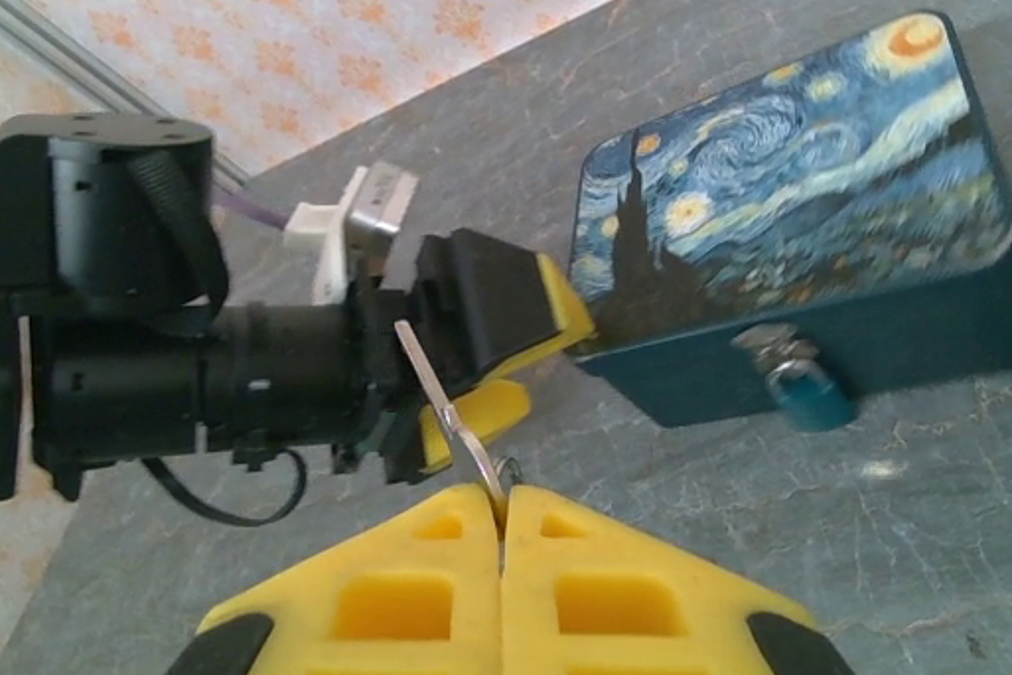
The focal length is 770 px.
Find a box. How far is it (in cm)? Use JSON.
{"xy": [794, 237], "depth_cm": 28.3}
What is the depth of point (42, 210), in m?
0.25
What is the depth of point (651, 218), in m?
0.34
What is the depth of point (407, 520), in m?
0.08
